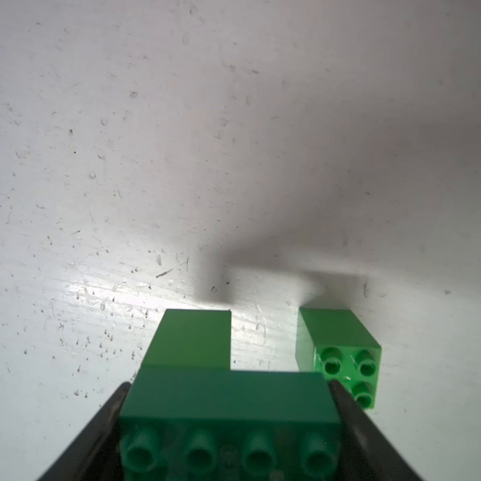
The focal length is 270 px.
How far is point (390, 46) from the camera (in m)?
0.137
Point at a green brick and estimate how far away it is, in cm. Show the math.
Pixel: (212, 425)
Opposite edges: (121, 426), (340, 426)
Span in pixels = 340 − 121 = 219 px
Physical span ≈ 5.7 cm
Depth = focal length × physical span ÷ span in pixels = 270 × 5.7 ÷ 219 = 7.0 cm
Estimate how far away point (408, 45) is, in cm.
13.7
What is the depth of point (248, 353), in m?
0.174
